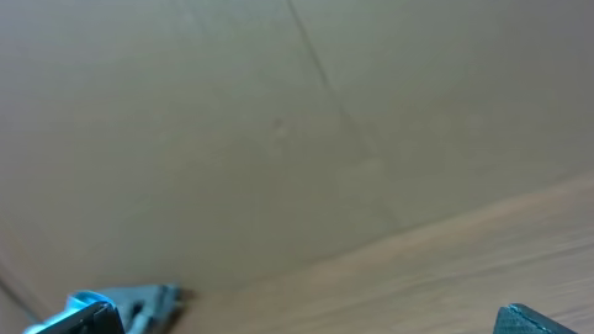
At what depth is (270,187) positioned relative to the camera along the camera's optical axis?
0.672 metres

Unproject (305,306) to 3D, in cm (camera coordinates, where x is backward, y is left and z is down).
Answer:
(-57.7, -1.2, 20.3)

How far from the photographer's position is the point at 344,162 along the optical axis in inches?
24.65

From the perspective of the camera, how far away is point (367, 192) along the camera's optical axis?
0.636 m

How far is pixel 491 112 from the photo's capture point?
550mm

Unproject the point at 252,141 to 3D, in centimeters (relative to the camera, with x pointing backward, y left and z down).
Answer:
(-64.8, 7.1, -4.1)

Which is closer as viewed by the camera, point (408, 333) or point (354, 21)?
point (408, 333)

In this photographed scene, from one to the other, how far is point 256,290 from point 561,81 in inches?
22.37

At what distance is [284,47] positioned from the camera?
58.5 centimetres

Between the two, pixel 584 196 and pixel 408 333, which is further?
pixel 584 196

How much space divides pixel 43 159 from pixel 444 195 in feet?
2.355

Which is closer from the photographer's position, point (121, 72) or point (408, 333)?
point (408, 333)

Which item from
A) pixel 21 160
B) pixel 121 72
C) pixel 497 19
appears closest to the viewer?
pixel 497 19

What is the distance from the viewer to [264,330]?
56.9cm

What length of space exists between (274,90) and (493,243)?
1.220ft

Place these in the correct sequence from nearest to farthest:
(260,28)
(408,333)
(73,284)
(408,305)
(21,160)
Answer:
(408,333) < (408,305) < (260,28) < (21,160) < (73,284)

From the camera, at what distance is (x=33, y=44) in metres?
0.669

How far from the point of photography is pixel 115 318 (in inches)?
3.71

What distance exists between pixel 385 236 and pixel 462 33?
327mm

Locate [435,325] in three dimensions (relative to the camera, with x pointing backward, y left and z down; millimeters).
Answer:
(-410, -146, 167)

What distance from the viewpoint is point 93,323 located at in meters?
0.084

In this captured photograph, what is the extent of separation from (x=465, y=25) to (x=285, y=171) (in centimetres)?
33.6

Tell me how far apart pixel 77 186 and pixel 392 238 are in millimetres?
589
